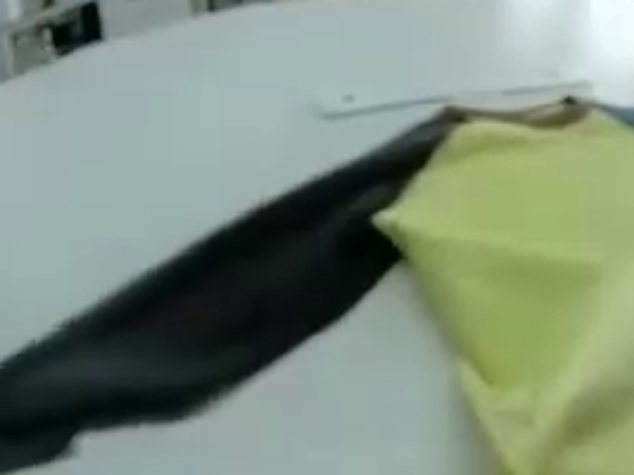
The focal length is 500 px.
[request] What's the range from the camera to the white desk seen at (86, 198)? Report lengths in mm. Return JSON.
[reply] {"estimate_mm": 406}
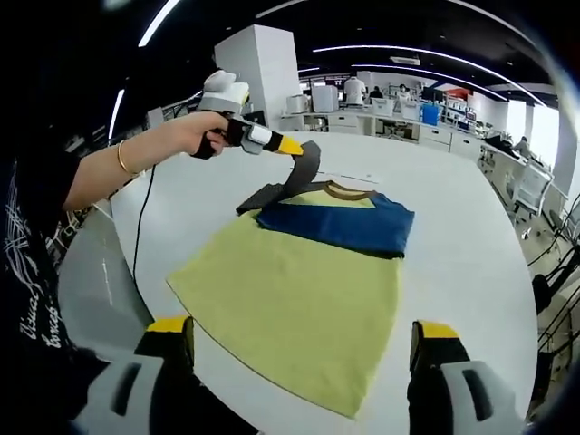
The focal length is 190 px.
[request] What's the range from the camera to the dark sleeve seen at (298, 177)? Report lengths in mm. Return JSON.
[reply] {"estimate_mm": 317}
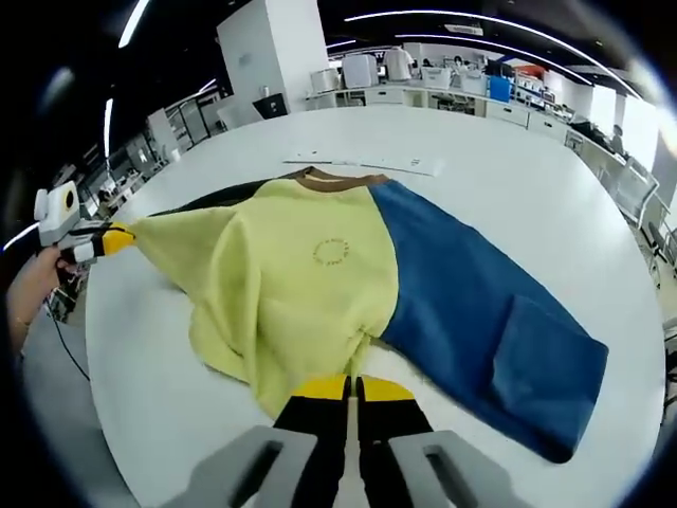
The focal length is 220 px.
[request] What's the range from the camera to the brown collar seen at (323, 178)? Report lengths in mm. Return JSON.
[reply] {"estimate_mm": 304}
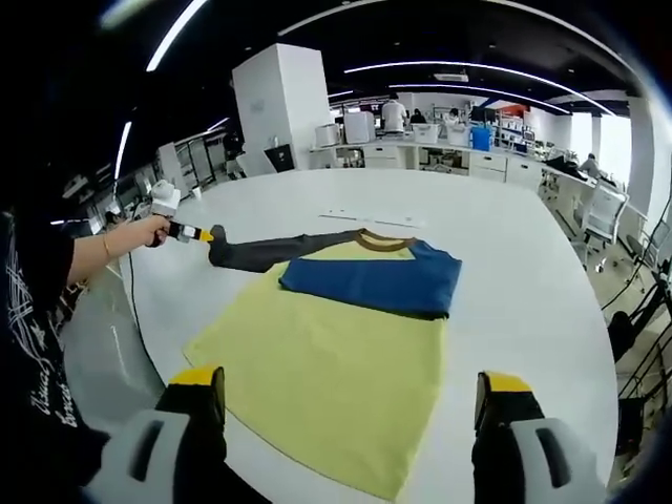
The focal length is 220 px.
[request] What's the range from the camera to the yellow shirt seen at (326, 373)? Report lengths in mm. Return JSON.
[reply] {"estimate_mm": 246}
